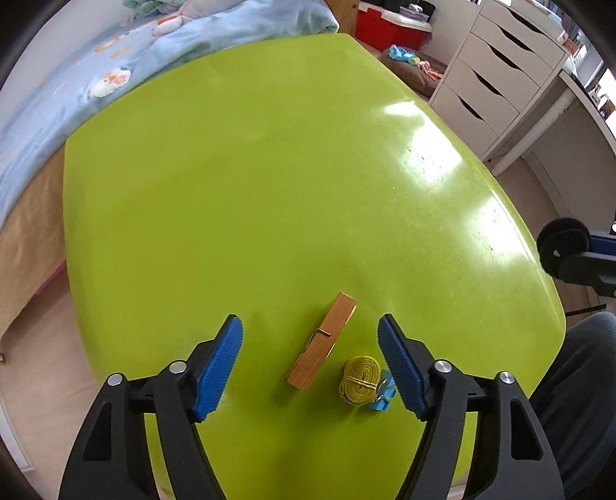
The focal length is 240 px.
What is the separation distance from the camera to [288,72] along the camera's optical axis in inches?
8.62

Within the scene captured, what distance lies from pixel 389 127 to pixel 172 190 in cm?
20.8

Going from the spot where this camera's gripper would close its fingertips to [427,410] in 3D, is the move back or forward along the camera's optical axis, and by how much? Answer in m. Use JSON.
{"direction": "back", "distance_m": 0.073}

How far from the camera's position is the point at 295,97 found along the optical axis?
20.2 centimetres

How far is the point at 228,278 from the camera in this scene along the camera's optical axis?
0.142m

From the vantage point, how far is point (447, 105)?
71.2 cm

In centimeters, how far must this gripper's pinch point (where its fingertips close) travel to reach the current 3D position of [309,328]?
1.0

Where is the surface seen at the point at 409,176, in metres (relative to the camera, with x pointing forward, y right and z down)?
(0.182, 0.084, -0.073)

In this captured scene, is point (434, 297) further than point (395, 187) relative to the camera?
No

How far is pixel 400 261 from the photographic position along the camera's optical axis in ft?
0.514

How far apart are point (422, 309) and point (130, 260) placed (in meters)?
0.213

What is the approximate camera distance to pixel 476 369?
13.7 centimetres

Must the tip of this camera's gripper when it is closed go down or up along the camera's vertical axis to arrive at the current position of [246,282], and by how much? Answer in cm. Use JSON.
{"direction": "up", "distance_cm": 2.1}

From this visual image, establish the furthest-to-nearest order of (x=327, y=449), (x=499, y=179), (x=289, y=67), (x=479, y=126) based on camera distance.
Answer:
(x=499, y=179) > (x=479, y=126) > (x=289, y=67) > (x=327, y=449)

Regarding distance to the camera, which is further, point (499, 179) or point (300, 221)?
point (499, 179)

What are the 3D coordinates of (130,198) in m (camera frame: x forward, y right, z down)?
(0.153, -0.153, -0.053)

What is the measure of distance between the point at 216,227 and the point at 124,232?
83 millimetres

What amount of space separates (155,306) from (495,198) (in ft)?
1.078

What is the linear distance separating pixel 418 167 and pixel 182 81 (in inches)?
11.87

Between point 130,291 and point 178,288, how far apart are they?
0.043 meters

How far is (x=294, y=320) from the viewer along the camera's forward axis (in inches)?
5.45

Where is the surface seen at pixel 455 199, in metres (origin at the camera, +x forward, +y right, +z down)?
(0.182, 0.131, -0.056)

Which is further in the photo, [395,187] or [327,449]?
[395,187]

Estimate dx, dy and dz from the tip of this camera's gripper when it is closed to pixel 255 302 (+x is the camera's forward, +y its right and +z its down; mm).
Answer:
(9, -33, -9)

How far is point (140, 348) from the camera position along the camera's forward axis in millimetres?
121

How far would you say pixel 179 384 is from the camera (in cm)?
6.3

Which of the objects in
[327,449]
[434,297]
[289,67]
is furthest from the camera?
[289,67]
